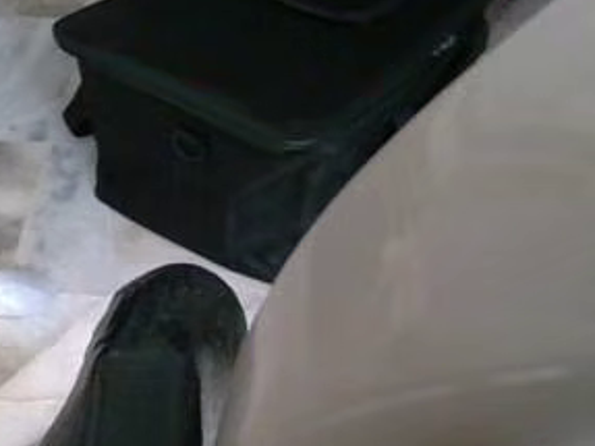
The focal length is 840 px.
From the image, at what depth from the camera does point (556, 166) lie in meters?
0.07

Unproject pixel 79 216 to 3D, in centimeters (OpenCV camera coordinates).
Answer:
(-27.4, -0.9, 103.8)

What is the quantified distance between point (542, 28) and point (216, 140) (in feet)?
2.60

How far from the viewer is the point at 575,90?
7.0 centimetres

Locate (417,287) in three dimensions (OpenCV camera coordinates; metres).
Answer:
(0.010, 0.005, 0.071)

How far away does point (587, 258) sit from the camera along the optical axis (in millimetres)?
65

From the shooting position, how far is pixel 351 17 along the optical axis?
958 millimetres

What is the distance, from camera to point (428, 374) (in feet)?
0.22

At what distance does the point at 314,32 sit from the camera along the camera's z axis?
3.082ft

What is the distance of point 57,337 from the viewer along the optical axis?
2.969ft

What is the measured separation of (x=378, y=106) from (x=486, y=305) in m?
0.81

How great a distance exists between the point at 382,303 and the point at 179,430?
0.02 meters

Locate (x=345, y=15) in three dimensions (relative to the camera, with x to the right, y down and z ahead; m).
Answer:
(0.051, -0.228, 0.960)

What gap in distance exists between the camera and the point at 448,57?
0.96 metres

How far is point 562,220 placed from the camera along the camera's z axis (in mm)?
67
